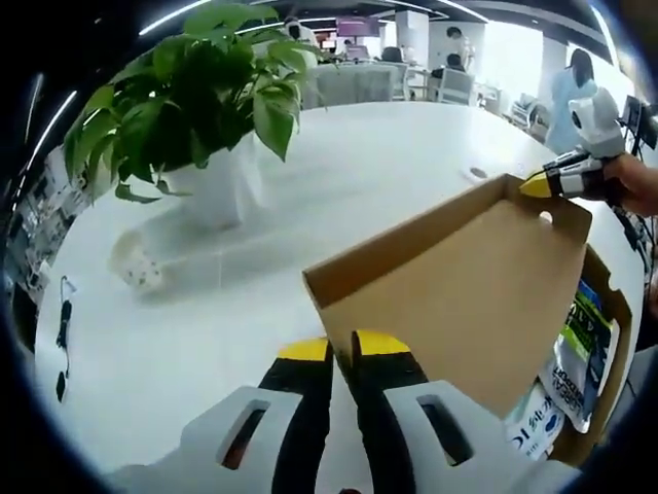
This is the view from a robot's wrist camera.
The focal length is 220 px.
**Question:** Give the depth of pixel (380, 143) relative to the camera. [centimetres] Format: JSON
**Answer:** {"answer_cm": 46.8}

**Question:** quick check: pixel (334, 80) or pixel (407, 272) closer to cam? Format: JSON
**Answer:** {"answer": "pixel (407, 272)"}

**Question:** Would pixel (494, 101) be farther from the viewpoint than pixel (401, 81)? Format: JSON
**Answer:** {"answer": true}

